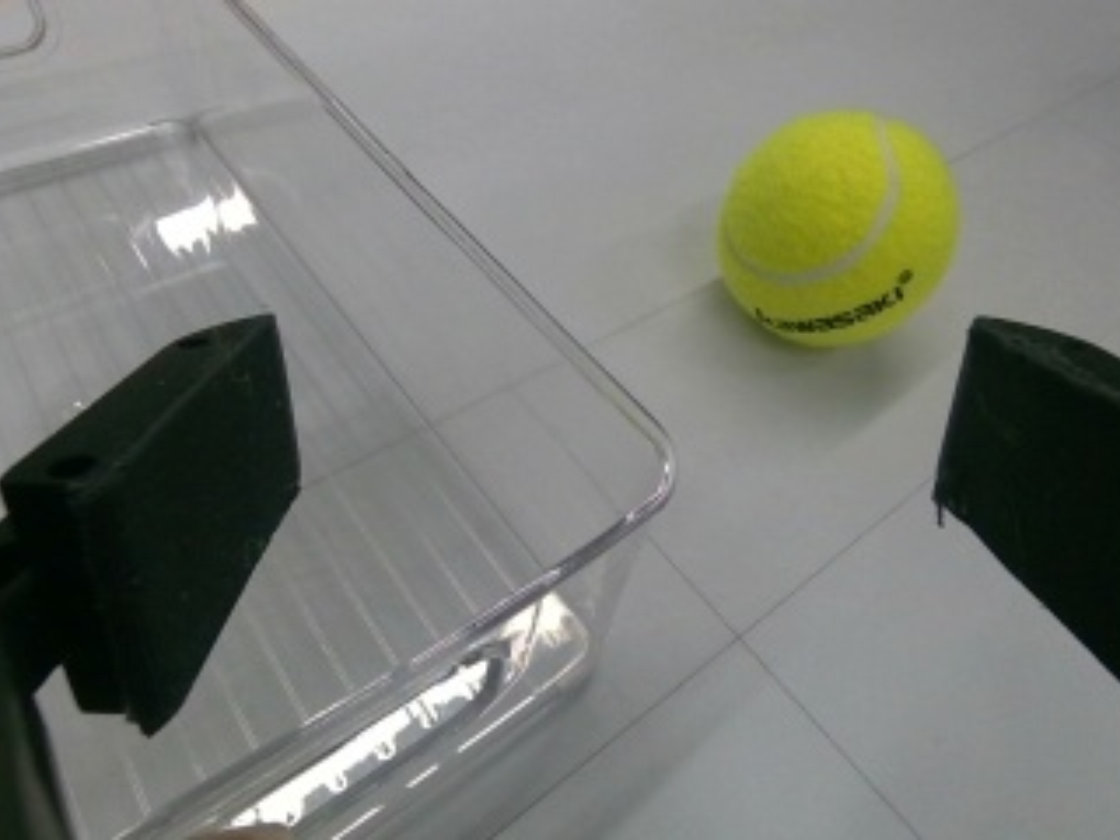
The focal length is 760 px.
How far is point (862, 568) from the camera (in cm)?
19.1
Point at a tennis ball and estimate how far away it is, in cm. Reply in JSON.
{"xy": [841, 218], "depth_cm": 19.4}
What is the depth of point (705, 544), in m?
0.190
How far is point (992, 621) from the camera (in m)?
0.186
